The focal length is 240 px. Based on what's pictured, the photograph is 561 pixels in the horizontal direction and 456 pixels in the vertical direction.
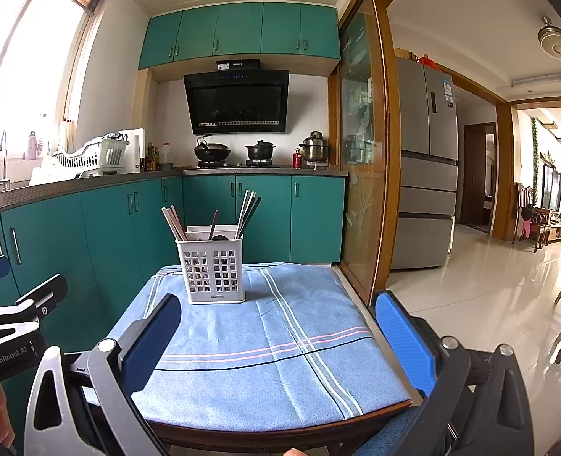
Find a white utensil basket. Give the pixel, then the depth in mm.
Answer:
(213, 272), 492 mm

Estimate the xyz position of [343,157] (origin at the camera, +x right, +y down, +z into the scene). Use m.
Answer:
(0.535, -0.600, 1.879)

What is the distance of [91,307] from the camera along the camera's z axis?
63.4cm

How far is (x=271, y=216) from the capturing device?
1.803 metres

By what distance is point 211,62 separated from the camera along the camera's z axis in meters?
1.647

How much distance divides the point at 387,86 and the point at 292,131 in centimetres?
122.8

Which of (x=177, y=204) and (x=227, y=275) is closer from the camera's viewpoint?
(x=227, y=275)

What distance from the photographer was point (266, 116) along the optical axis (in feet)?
6.445

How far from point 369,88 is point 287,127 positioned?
3.348 feet

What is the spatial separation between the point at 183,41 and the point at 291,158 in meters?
1.557

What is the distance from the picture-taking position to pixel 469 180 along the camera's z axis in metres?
3.438

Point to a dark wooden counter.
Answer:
(268, 436)

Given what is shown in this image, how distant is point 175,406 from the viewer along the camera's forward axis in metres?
0.230

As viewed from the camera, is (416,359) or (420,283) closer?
(416,359)

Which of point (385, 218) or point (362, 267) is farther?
point (362, 267)

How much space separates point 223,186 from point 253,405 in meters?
1.621

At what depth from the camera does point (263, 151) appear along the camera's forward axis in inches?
74.17

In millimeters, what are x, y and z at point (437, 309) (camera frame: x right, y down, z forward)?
(1044, 544, 1237)

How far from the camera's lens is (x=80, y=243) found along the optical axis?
61.1cm

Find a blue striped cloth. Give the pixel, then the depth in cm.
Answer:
(253, 362), 34.3 cm
